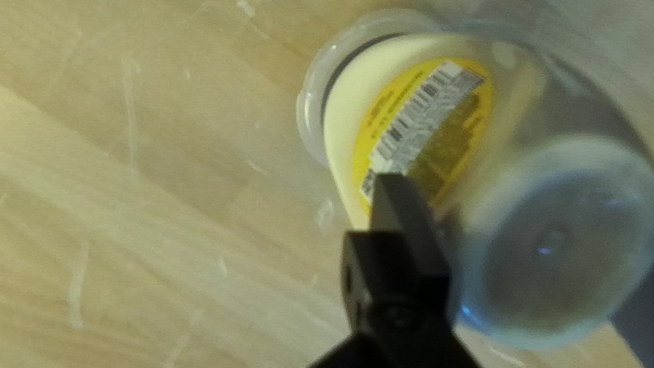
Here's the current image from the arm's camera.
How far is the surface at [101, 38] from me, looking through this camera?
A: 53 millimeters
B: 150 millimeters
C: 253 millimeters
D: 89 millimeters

C

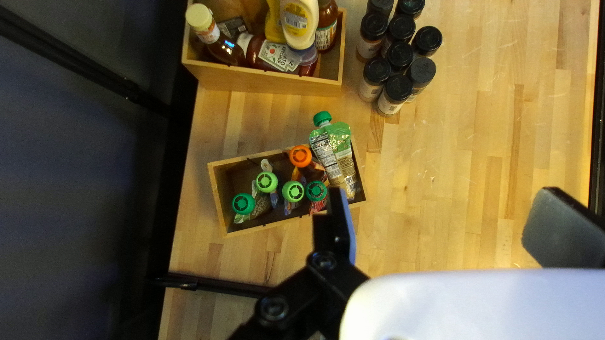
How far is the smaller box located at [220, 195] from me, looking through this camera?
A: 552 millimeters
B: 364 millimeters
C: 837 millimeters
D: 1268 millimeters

A

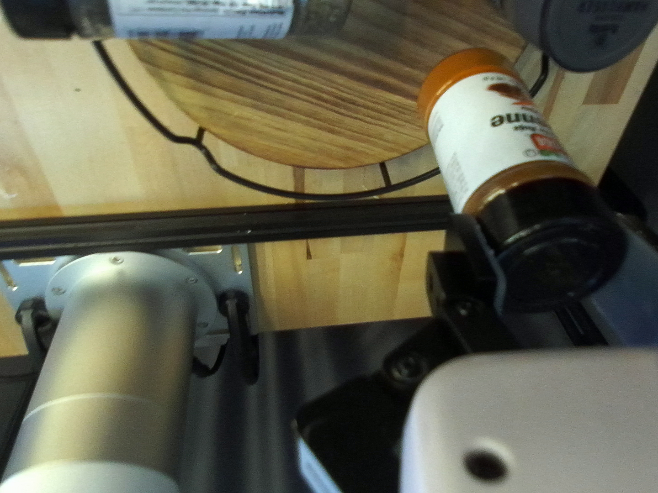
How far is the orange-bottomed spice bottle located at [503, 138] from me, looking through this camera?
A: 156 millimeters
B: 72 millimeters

A

